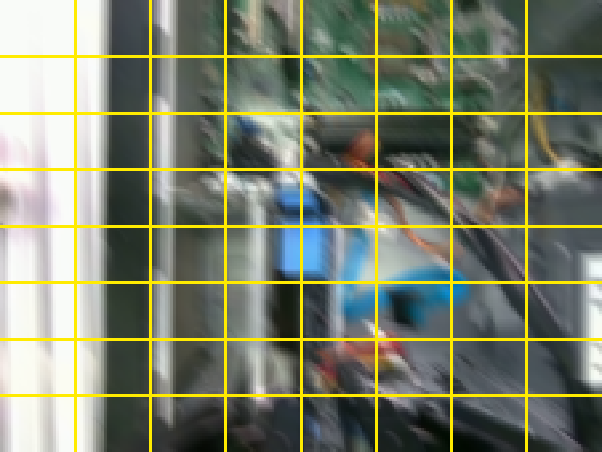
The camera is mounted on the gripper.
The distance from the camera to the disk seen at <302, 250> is 174 millimetres.
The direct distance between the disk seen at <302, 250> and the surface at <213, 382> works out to 121 millimetres.
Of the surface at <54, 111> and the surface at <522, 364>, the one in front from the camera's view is the surface at <522, 364>.
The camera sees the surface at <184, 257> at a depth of 268 millimetres.
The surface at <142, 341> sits 155 millimetres from the camera.
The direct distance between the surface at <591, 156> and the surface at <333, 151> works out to 230 millimetres.
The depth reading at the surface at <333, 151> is 312 millimetres.
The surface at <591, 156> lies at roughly 327 millimetres from the camera.
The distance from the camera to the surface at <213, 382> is 236 millimetres.
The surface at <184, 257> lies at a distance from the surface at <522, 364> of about 263 millimetres.
